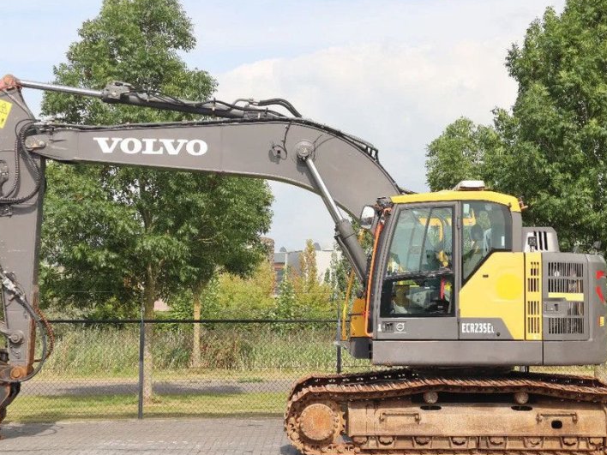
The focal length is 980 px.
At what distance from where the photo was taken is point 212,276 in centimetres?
1908

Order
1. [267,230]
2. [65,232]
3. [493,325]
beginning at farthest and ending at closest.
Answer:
[267,230], [65,232], [493,325]

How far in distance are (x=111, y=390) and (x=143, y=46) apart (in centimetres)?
636

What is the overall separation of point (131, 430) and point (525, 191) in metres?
8.38

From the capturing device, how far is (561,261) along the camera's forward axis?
11.5m

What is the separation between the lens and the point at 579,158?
57.1 ft

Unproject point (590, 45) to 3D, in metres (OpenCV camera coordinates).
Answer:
(5.21, -3.30, 17.83)

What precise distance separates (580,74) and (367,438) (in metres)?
9.16

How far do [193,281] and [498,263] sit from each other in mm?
8082

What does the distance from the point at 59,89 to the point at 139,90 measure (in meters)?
1.03

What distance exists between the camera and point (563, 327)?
37.5ft

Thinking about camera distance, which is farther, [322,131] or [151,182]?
[151,182]

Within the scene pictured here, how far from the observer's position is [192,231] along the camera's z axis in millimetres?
16872

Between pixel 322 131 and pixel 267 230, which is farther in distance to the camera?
pixel 267 230

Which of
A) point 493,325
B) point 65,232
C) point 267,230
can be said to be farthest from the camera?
point 267,230

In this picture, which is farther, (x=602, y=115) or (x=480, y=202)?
(x=602, y=115)

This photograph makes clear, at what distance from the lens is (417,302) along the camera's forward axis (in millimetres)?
11417

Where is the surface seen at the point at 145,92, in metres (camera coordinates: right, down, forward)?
(-2.12, -1.80, 13.11)

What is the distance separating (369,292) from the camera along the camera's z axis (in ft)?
38.2

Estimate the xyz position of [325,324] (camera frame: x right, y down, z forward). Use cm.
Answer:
(42, 186, 1875)

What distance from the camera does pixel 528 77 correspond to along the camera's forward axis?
61.8ft

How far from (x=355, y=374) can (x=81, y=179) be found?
6.57m

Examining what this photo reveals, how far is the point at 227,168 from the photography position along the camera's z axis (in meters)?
12.9
